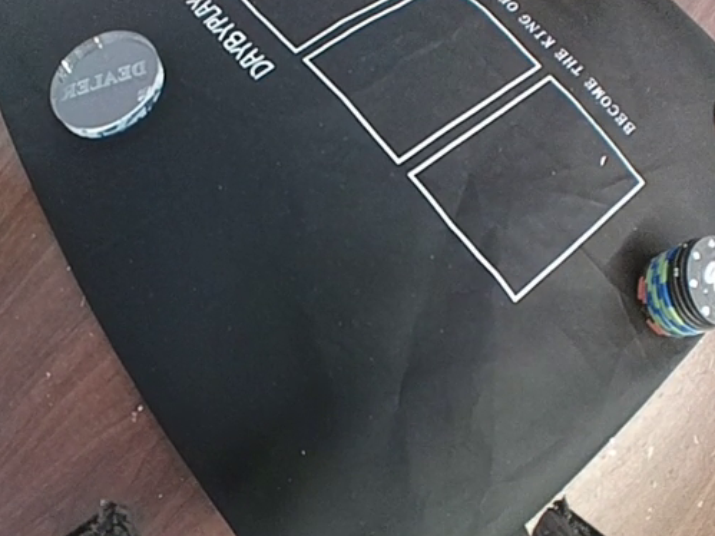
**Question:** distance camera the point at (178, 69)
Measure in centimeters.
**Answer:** 21.6

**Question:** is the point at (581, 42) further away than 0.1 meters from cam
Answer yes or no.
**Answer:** yes

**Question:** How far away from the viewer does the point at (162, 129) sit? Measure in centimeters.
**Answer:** 20.9

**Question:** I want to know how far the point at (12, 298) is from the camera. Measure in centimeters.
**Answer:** 19.5

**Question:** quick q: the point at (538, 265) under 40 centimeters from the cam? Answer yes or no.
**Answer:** yes

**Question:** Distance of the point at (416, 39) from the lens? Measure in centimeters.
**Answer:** 22.0

